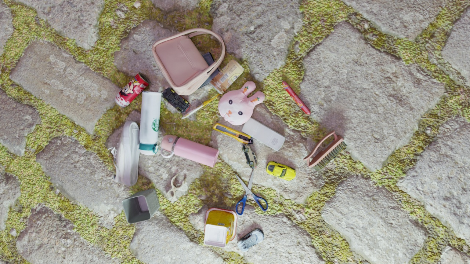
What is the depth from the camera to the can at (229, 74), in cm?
113.4
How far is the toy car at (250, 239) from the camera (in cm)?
120.6
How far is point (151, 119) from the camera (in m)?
1.153
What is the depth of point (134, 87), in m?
1.165
